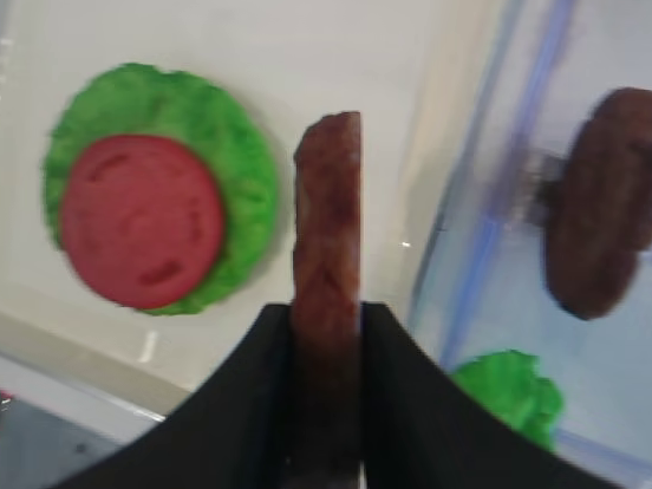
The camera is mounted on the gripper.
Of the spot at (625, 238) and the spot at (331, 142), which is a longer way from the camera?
The spot at (625, 238).
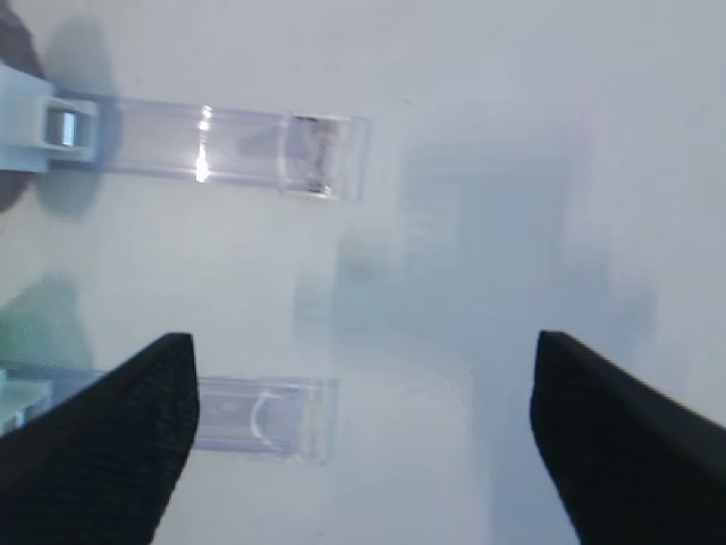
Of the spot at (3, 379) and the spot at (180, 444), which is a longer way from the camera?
The spot at (3, 379).
